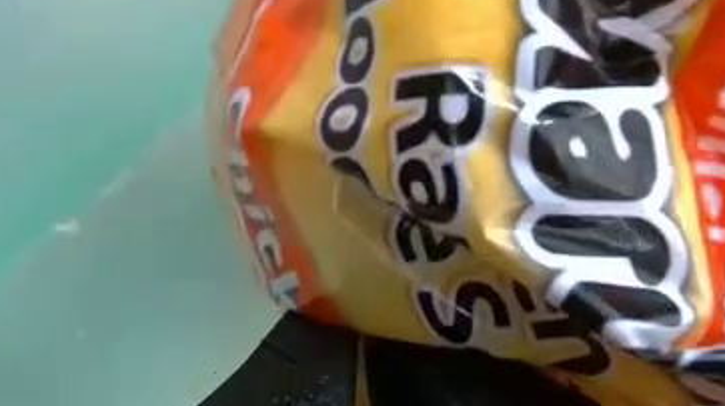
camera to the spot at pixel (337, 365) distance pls Approx. 0.071 m
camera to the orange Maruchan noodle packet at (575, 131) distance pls Approx. 0.061 m
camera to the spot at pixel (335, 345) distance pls Approx. 0.076 m
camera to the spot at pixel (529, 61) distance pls Approx. 0.062 m
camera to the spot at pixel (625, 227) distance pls Approx. 0.060 m
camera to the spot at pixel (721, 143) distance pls Approx. 0.064 m
